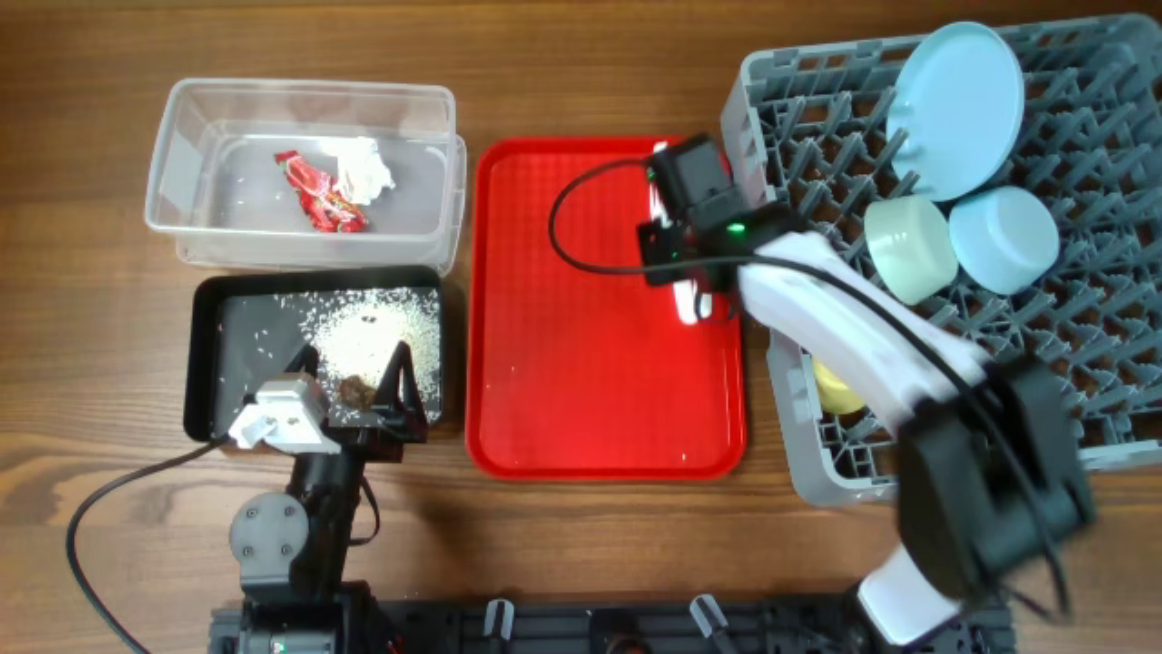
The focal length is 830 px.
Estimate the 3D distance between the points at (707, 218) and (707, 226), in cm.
0.6
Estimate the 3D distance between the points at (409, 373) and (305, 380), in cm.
10.6
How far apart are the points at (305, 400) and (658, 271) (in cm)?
34.9
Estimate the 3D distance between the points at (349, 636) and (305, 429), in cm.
16.9
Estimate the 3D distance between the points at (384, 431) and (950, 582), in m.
0.459
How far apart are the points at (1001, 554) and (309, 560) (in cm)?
46.2
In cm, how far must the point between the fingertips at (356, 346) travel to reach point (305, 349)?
4.9
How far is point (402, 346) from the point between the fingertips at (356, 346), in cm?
5.2
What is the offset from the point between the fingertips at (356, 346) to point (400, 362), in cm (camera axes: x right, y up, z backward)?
4.7, -1.3, 3.4
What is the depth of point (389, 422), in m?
0.693
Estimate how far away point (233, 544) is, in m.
0.584
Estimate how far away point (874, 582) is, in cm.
65.3
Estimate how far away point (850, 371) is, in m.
0.526
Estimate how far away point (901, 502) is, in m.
0.486
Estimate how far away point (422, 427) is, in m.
0.717
